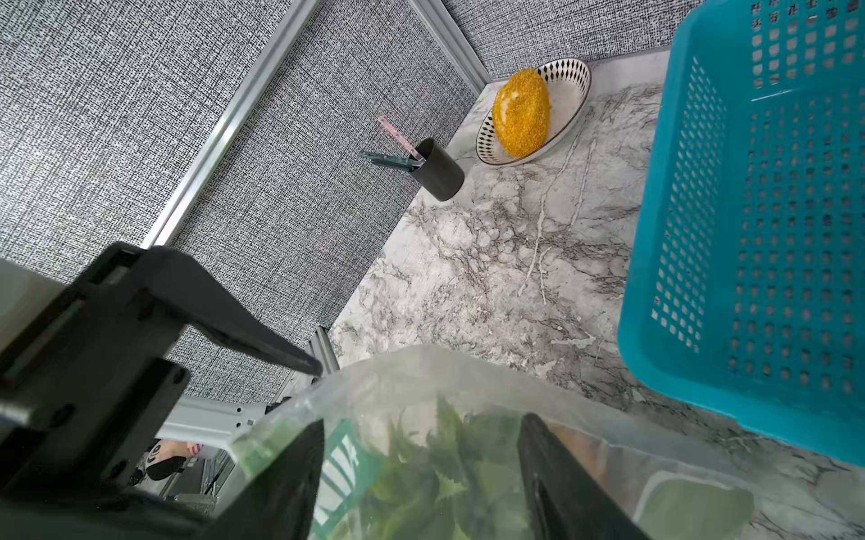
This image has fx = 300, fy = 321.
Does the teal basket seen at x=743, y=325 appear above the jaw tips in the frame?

Yes.

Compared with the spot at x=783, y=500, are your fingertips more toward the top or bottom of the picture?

The fingertips are nearer the top of the picture than the spot at x=783, y=500.

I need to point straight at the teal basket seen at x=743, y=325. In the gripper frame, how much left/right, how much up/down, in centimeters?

Move 26.4 centimeters to the right and 6.7 centimeters down.

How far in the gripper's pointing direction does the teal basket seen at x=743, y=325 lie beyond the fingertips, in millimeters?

140 millimeters ahead.

